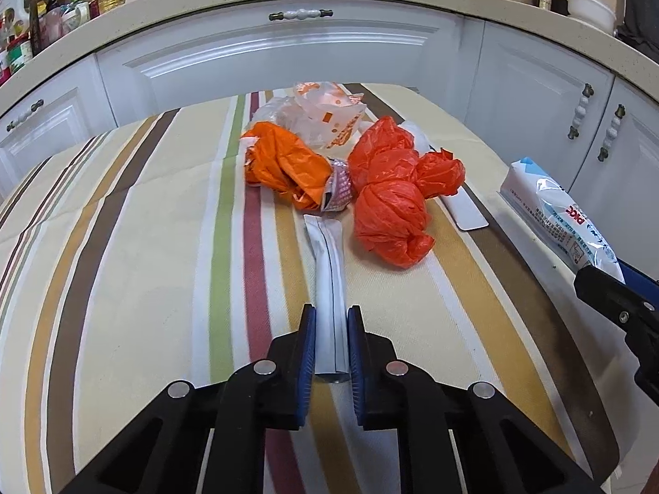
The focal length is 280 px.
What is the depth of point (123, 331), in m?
0.121
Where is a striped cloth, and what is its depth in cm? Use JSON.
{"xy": [133, 266], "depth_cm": 15.1}
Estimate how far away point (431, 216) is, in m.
0.180
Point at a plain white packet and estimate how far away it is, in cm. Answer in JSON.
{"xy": [325, 231], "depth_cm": 16.0}
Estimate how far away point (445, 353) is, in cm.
11.8
